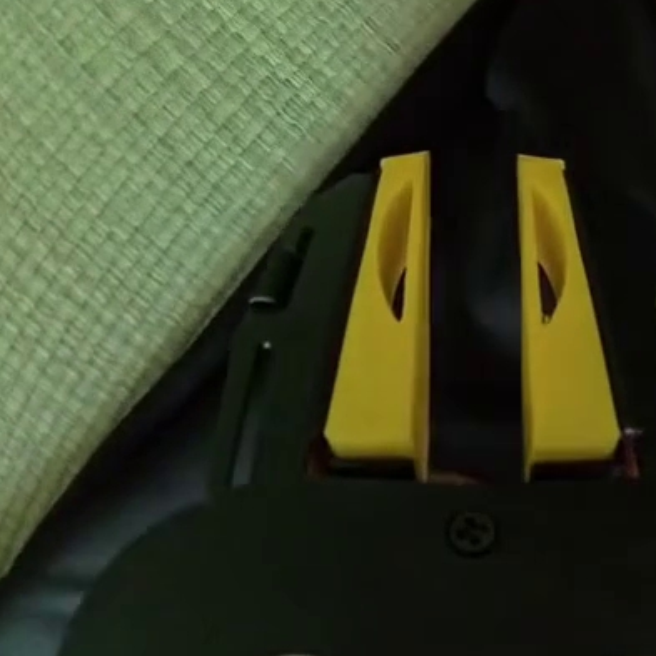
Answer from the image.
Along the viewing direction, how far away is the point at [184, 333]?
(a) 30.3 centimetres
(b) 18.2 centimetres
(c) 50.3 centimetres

b

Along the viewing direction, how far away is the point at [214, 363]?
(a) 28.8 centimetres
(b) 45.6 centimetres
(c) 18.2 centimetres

c

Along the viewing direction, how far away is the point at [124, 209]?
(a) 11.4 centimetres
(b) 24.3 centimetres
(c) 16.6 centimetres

c

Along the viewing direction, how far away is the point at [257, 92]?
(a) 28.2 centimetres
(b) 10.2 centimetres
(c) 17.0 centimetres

c

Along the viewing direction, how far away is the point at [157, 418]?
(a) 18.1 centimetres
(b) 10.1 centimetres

a

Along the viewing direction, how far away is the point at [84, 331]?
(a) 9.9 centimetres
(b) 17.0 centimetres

b

